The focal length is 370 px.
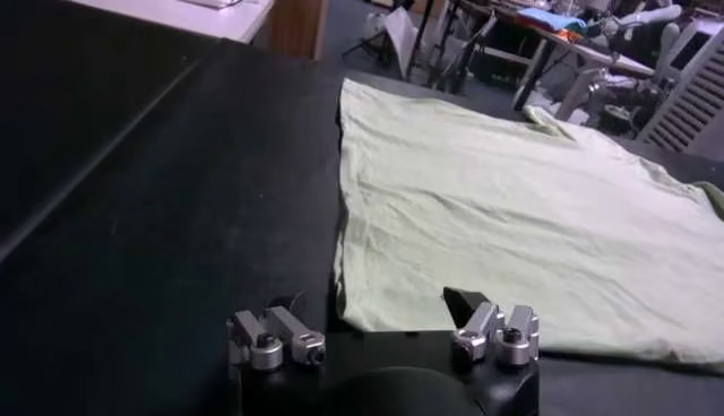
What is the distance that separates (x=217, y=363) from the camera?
7.83 inches

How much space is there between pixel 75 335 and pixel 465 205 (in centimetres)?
32.3

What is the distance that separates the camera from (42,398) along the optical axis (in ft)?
0.55

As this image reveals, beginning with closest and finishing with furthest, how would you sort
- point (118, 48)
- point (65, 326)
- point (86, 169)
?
point (65, 326)
point (86, 169)
point (118, 48)

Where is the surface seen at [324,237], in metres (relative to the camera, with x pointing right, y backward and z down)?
(-0.030, -0.295, 0.023)

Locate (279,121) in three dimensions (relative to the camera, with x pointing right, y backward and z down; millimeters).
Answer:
(-94, -426, -100)

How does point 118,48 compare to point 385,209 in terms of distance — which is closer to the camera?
point 385,209

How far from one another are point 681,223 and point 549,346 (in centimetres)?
37.3

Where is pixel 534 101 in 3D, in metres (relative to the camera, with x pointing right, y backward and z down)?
(1.299, -2.794, -0.812)

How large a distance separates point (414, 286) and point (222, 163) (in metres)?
0.20

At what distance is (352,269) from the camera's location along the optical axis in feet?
0.89

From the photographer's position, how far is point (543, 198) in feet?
1.44

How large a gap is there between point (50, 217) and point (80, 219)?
1.7cm

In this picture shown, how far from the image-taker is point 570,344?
0.869 feet

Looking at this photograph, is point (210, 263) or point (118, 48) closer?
point (210, 263)

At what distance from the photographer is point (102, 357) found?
0.609 ft

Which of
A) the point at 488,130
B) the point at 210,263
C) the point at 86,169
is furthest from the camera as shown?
the point at 488,130

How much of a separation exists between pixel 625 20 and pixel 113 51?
285.6 cm

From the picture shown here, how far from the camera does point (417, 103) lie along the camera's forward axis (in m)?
0.58

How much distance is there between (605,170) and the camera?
1.835 feet

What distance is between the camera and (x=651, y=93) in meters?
1.53

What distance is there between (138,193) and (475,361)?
0.859 feet

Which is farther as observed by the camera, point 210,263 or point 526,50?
point 526,50
